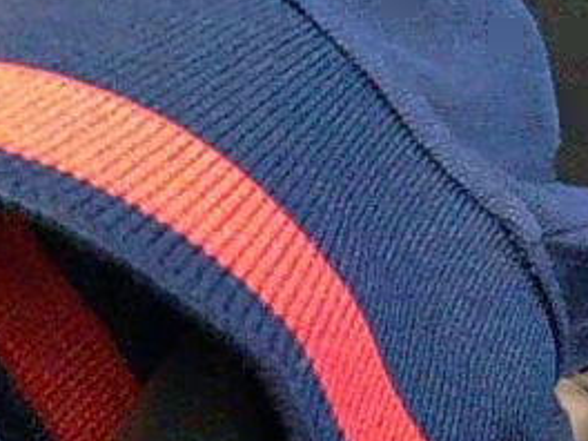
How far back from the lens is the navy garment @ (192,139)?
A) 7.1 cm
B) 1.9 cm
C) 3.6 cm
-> A) 7.1 cm
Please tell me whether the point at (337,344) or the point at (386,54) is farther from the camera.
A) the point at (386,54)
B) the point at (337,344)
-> A) the point at (386,54)
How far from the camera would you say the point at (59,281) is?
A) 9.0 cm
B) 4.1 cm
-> A) 9.0 cm
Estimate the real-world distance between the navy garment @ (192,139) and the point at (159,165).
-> 0.5 cm.
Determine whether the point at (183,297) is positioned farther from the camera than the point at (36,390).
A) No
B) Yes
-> A) No
